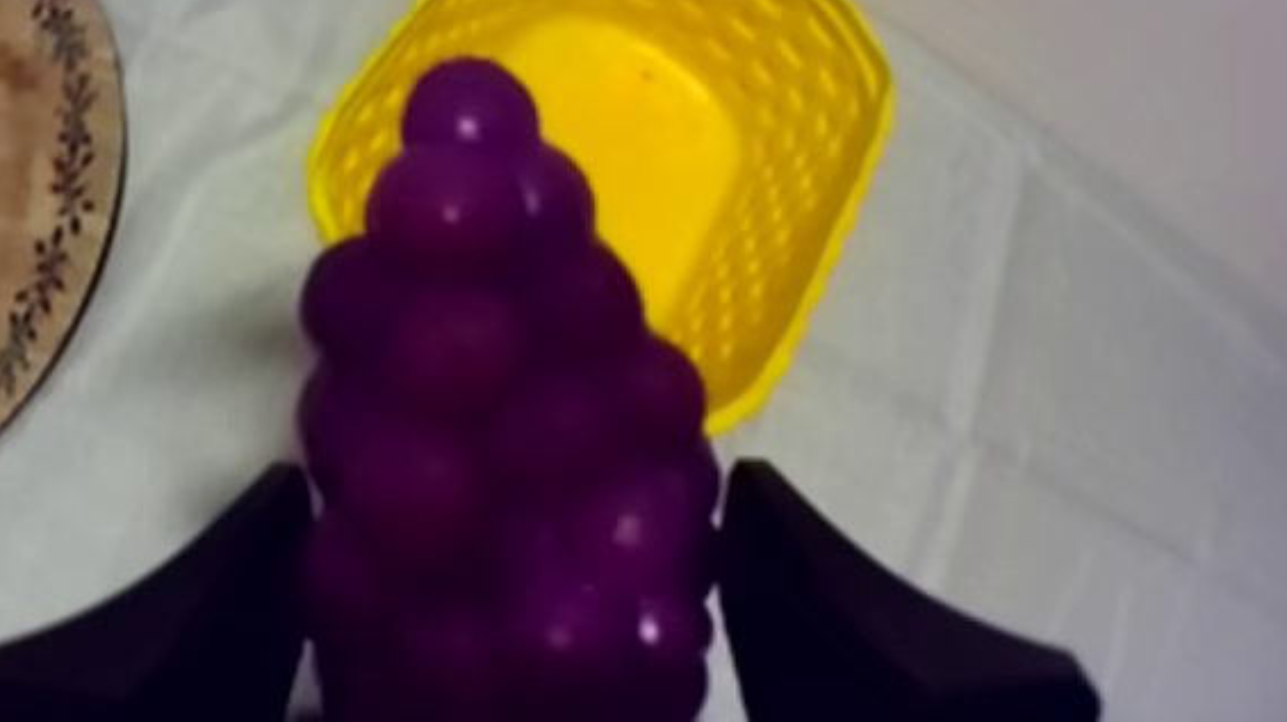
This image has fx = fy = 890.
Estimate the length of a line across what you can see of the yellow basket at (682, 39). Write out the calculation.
True size ≈ 17.7 cm
Edge pixels: (413, 13), (847, 230)
Size in pixels = √((847 − 413)² + (230 − 13)²) = 485 px
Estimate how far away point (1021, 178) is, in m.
0.463
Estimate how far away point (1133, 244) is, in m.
0.473
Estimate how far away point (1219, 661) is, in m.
0.427
